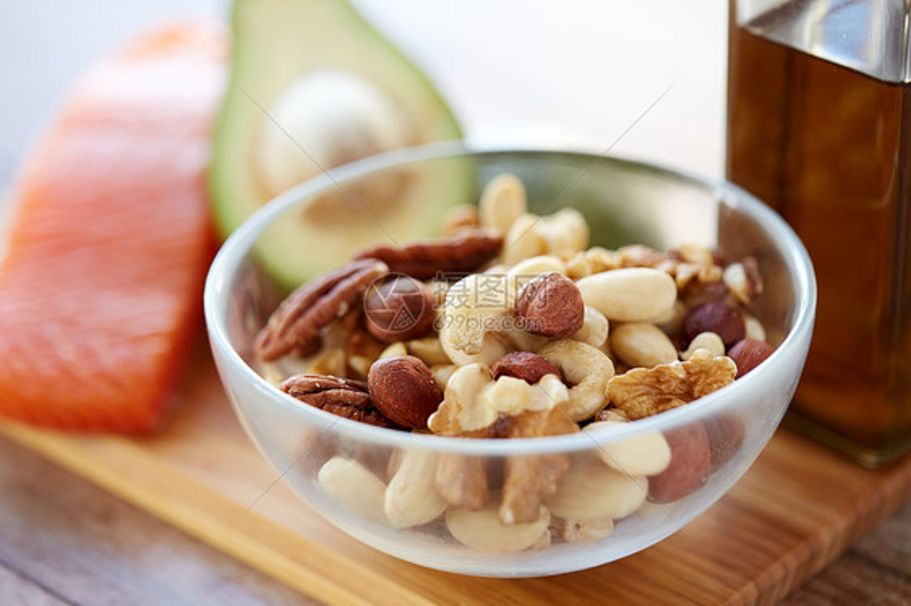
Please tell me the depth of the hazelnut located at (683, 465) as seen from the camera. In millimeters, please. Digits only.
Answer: 335
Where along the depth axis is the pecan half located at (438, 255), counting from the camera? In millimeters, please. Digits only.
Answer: 409
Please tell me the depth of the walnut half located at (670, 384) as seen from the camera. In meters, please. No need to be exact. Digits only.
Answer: 0.35
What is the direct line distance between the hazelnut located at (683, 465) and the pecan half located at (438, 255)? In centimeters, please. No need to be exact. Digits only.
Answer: 10
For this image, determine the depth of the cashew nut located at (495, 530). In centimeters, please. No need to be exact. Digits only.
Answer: 34
